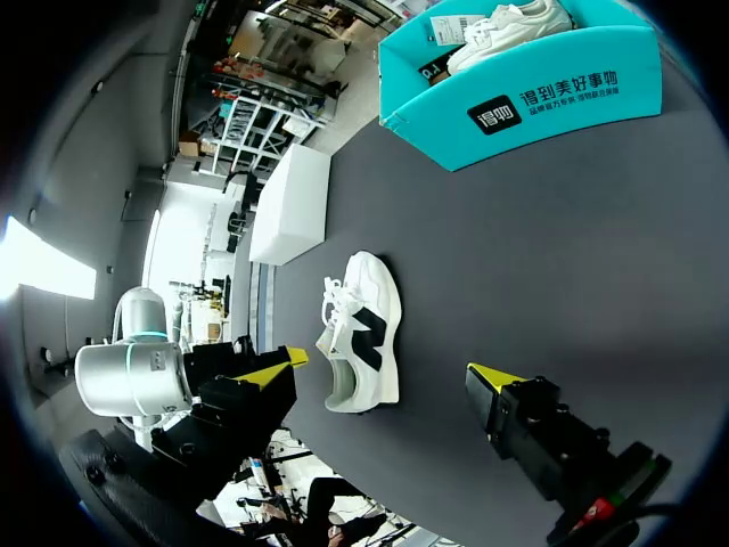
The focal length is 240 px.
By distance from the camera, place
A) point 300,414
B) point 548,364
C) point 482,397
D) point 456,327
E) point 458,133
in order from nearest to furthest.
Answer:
point 482,397 → point 548,364 → point 458,133 → point 456,327 → point 300,414

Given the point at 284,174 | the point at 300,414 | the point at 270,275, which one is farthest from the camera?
the point at 270,275

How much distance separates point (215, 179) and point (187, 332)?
3.525 metres

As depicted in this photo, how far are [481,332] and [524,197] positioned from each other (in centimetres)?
19.1

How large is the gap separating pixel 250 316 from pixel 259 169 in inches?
159.57

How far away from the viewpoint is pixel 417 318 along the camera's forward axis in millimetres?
384

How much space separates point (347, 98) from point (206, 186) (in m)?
3.295

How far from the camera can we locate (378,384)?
1.213 feet

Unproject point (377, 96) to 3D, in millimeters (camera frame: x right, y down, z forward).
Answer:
(-38, -1940, 1977)

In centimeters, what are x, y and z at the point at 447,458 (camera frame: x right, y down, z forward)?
(10.6, 28.8, 29.8)

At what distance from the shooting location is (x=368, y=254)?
432mm

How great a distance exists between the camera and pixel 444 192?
1.198 feet

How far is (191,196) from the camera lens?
3405 millimetres

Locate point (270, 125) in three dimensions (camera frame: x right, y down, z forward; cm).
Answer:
(-178.3, -249.1, 296.7)

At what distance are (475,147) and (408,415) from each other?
17.44 inches

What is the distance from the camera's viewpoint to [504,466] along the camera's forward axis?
0.227 meters

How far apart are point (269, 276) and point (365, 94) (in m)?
2.476

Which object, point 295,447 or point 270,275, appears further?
point 295,447

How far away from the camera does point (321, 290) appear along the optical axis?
2.095 ft

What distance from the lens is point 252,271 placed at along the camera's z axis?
4.757ft

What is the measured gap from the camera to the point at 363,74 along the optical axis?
2323mm

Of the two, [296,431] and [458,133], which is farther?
[296,431]

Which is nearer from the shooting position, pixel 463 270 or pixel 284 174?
pixel 463 270
